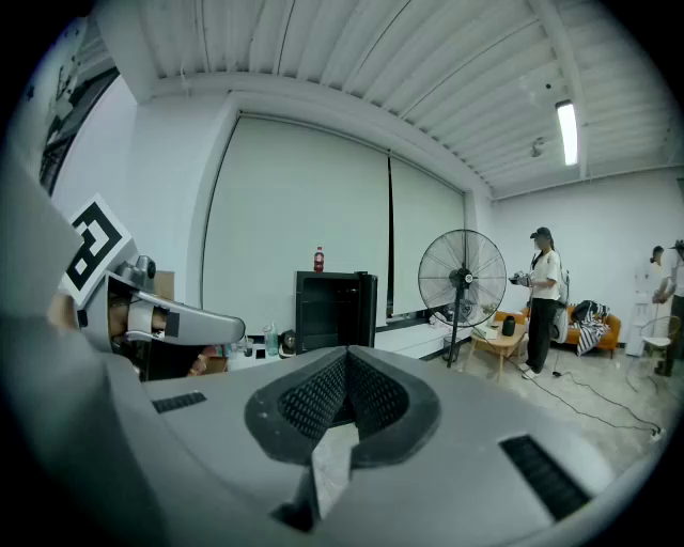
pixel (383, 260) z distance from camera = 5.5 feet
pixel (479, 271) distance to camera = 3.5 feet
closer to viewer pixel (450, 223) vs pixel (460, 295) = pixel (460, 295)
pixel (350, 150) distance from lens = 5.2 feet
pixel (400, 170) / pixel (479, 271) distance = 5.2 feet
